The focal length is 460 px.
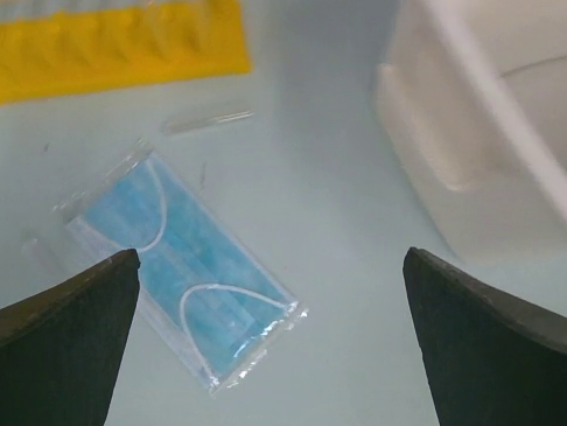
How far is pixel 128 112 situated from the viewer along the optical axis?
39.8 cm

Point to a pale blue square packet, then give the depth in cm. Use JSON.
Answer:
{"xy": [179, 262], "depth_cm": 36.6}

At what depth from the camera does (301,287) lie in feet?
1.19

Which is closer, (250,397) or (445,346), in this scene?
(445,346)

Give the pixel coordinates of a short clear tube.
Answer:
[208, 119]

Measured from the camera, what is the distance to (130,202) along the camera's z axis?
37.7cm

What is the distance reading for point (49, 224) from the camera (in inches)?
14.59

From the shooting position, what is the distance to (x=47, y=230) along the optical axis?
369 millimetres

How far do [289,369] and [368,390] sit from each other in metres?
0.06

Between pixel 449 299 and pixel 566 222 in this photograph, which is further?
pixel 566 222

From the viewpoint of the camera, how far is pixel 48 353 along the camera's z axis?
0.297ft

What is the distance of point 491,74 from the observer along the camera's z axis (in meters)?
0.22

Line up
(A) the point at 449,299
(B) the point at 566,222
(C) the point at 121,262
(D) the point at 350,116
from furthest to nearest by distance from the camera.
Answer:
(D) the point at 350,116
(B) the point at 566,222
(C) the point at 121,262
(A) the point at 449,299

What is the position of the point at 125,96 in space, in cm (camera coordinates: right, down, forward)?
(-14.1, -10.4, 40.2)

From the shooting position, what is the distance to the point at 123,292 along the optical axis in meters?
0.13

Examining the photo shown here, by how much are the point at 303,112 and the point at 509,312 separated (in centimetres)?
33.0

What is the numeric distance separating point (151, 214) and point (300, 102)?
16.2 centimetres

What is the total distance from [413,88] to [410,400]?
0.23m

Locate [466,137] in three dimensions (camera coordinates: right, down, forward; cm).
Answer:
(9.6, -4.0, 23.9)

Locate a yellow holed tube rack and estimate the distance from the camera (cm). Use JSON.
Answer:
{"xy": [97, 11], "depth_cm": 40.6}
